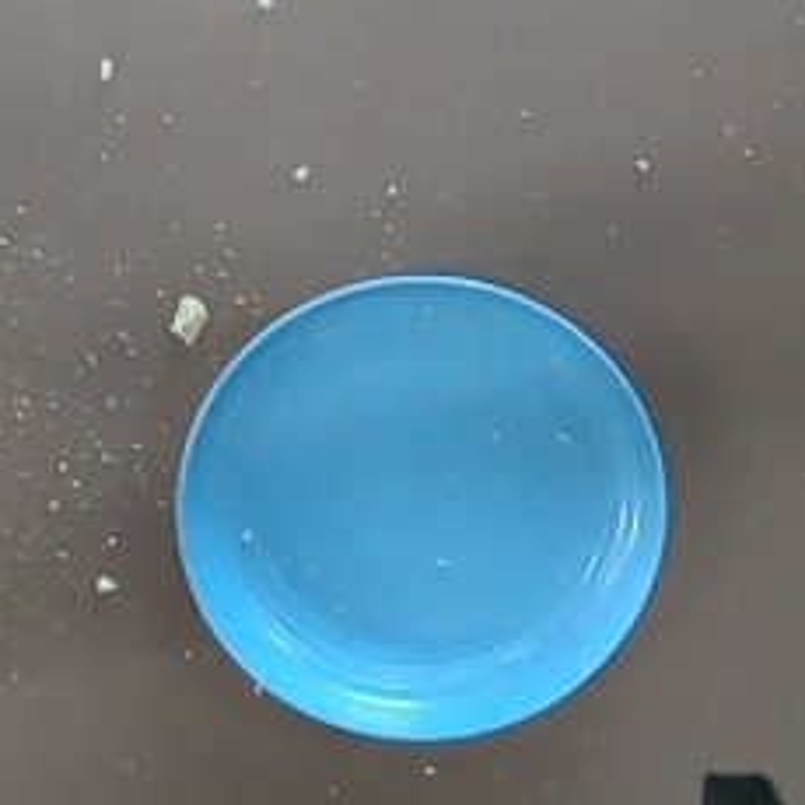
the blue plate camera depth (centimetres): 56.7
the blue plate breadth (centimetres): 19.7
